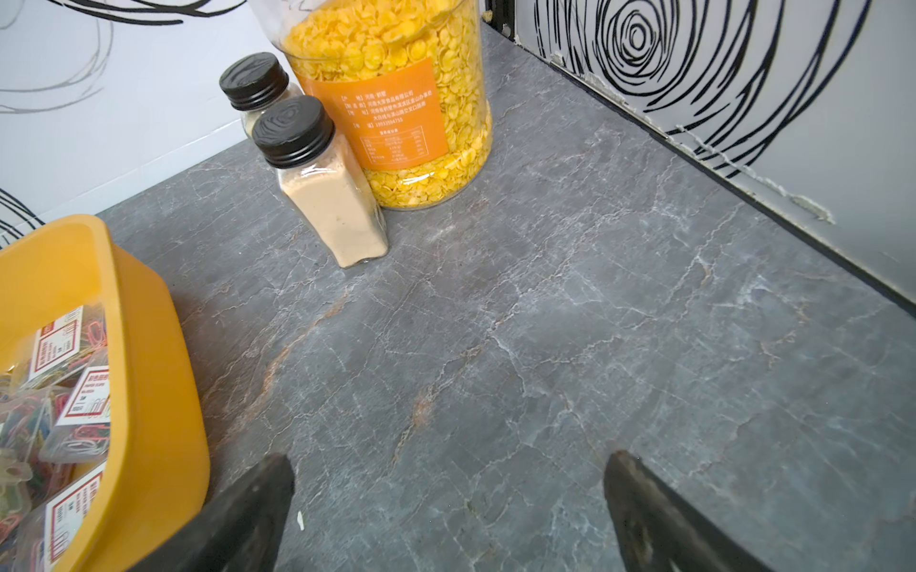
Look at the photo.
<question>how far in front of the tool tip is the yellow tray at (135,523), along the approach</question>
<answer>Something like 2.1 cm.</answer>
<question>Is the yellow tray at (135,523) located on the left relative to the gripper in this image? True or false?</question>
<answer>true</answer>
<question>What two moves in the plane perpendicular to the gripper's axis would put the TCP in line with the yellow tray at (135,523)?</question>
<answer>Go 14.3 cm to the left and 6.8 cm down.</answer>
